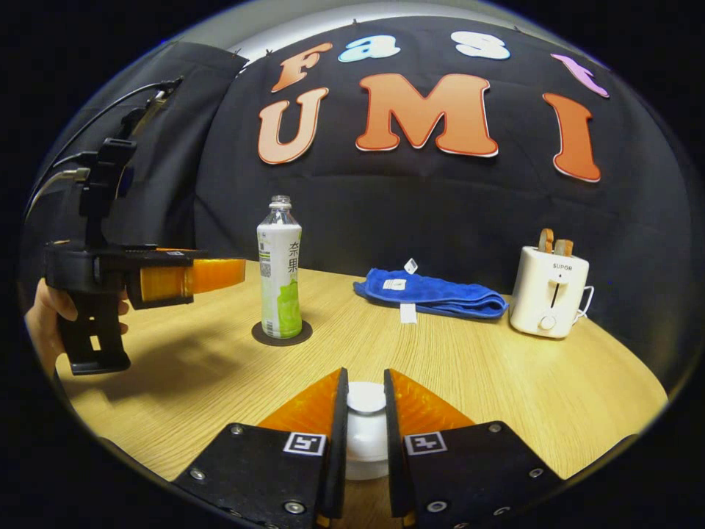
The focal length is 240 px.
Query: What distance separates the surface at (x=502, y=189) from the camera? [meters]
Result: The surface at (x=502, y=189) sits 0.455 meters from the camera.
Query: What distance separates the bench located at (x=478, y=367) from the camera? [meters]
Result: The bench located at (x=478, y=367) sits 0.249 meters from the camera.
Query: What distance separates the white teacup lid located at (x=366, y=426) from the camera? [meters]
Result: The white teacup lid located at (x=366, y=426) sits 0.091 meters from the camera.
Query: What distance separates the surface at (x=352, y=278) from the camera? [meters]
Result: The surface at (x=352, y=278) sits 0.685 meters from the camera.
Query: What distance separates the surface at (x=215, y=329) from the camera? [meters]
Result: The surface at (x=215, y=329) sits 0.328 meters from the camera.
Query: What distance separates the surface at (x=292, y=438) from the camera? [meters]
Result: The surface at (x=292, y=438) sits 0.065 meters from the camera.
